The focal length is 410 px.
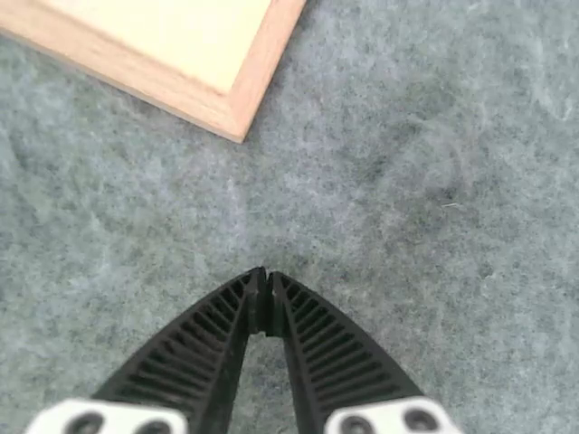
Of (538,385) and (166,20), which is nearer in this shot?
(166,20)

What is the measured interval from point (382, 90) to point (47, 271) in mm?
123

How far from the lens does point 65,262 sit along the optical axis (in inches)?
4.79

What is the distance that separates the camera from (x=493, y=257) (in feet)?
0.491

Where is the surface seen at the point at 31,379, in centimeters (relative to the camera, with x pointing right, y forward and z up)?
(-7.8, 11.8, -4.7)

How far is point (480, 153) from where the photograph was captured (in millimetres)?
151

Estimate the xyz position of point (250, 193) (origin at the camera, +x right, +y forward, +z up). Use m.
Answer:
(-0.016, 0.134, 0.008)

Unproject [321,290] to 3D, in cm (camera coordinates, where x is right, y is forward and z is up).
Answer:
(0.7, 13.7, -2.5)

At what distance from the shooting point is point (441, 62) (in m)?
0.150

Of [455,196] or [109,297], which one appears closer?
[109,297]

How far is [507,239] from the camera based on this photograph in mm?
151

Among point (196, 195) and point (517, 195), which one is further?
point (517, 195)

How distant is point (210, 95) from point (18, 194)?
6.3cm

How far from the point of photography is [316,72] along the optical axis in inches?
5.54

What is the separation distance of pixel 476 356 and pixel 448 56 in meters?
0.110

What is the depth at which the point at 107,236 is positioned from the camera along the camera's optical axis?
12.4cm

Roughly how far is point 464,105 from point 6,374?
172 mm

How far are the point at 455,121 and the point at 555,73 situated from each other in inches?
1.93

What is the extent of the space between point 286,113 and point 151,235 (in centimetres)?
5.9

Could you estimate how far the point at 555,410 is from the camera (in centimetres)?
15.1

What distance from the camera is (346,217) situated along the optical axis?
140mm
